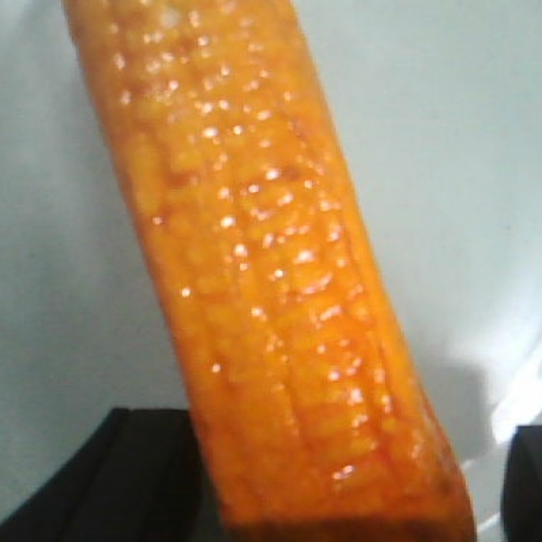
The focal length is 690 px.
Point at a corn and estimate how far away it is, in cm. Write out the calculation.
Location: (346, 515)
Edges: (177, 352), (383, 288)
Size in the image = √((383 − 177)² + (352 − 288)²) = 216 px
Real size ≈ 3.0 cm
Distance = focal length × real size ÷ size in the image = 690 × 3.0 ÷ 216 = 9.6 cm
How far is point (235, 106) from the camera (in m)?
0.095
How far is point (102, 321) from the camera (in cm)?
13.1
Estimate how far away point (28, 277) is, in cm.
12.8
